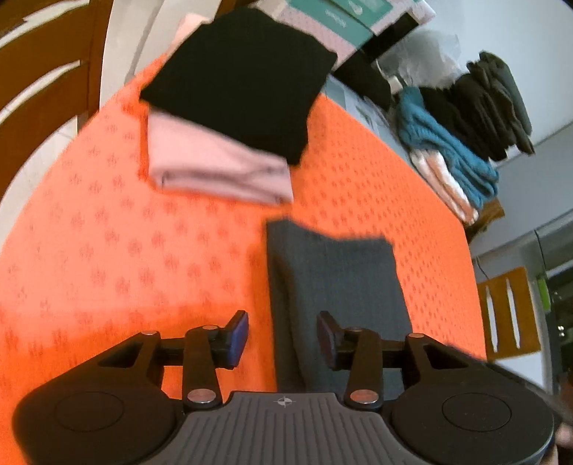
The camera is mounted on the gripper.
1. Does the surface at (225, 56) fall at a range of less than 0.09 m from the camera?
nope
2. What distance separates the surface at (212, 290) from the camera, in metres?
Its depth is about 0.187 m.
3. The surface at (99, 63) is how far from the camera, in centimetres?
The surface at (99, 63) sits about 31.8 cm away.
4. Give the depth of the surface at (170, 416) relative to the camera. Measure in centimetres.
4.9 cm.
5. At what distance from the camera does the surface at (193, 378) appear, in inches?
2.6 in.
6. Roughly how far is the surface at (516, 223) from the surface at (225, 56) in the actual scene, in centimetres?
Just about 155.0 cm.
